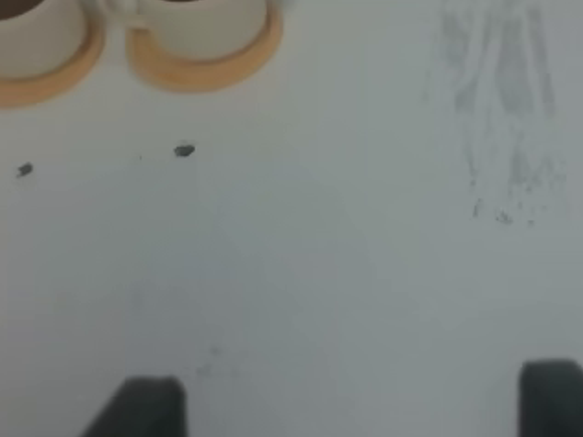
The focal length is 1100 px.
**Question:** I want to know how far the cups @ (6, 8) is from the camera. Write numbers in words.
**Answer:** twenty inches

**Question:** I want to know how far point (72, 17) is from the camera. Write numbers in words.
**Answer:** twenty inches

**Question:** I want to know how far point (199, 149) is from the camera. Write numbers in words.
**Answer:** nineteen inches

**Question:** I want to know how far point (466, 414) is from the camera. Write numbers in words.
**Answer:** fifteen inches

**Question:** I want to know how far point (348, 72) is from the camera. Write numbers in words.
**Answer:** nineteen inches

**Question:** I want to know how far point (269, 125) is from the camera. Write numbers in words.
**Answer:** nineteen inches

**Question:** What distance is point (403, 32) from the camera at? Write numbers in words.
**Answer:** twenty inches

